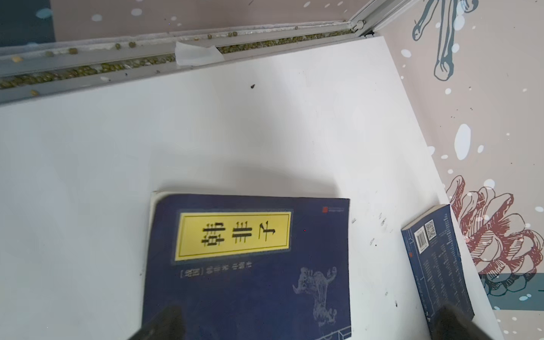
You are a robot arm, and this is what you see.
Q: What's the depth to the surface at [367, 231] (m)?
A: Roughly 0.31 meters from the viewpoint.
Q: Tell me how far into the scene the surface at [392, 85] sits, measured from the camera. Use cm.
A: Approximately 42 centimeters.
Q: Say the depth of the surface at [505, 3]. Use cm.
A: Looks like 33 centimeters.
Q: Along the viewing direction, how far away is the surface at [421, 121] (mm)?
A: About 475 millimeters from the camera.
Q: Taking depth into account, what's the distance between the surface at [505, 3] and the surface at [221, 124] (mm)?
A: Looks like 442 millimeters.
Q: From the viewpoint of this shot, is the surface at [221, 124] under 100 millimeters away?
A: No.
